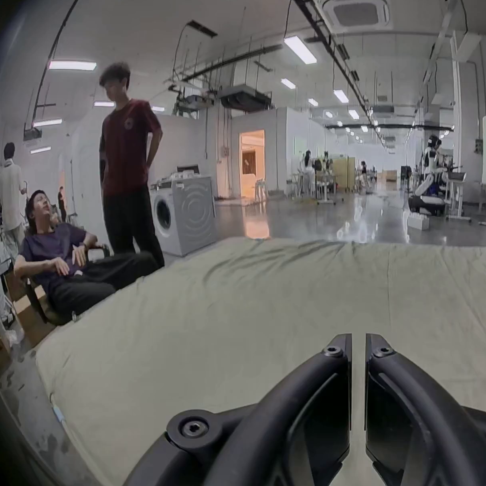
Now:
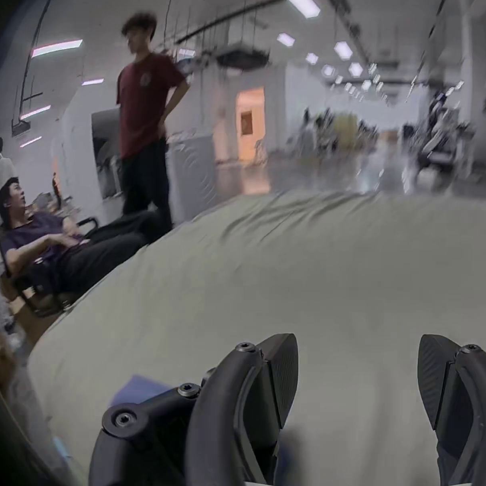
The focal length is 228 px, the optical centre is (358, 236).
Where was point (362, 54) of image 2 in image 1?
[360, 99]
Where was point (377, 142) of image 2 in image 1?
[376, 184]
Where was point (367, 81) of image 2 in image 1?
[365, 125]
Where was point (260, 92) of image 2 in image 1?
[262, 134]
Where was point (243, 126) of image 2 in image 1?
[245, 165]
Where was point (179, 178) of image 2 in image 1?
[178, 214]
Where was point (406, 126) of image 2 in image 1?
[403, 168]
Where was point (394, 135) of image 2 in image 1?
[393, 176]
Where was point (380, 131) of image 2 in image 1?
[379, 172]
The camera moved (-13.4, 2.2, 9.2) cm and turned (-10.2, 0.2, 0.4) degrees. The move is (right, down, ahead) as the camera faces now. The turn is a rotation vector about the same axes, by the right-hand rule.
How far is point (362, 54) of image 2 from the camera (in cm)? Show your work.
In image 1: (360, 99)
Lens distortion: too large to triangulate
Estimated depth: about 580.3 cm
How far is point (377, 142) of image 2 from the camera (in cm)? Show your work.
In image 1: (376, 184)
Lens distortion: too large to triangulate
Estimated depth: about 705.0 cm
